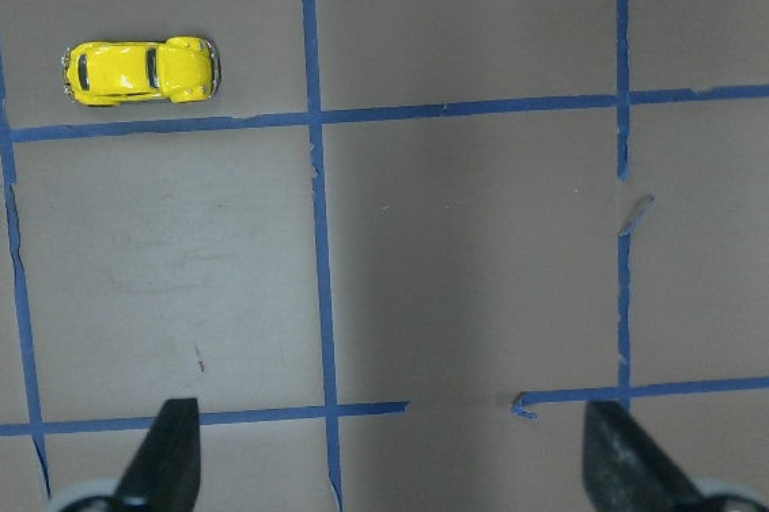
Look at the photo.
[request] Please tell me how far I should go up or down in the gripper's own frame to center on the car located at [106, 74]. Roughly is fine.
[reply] Up: 11 cm
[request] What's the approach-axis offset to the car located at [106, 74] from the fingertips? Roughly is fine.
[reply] Approximately 30 cm
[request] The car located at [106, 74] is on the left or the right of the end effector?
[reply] Left
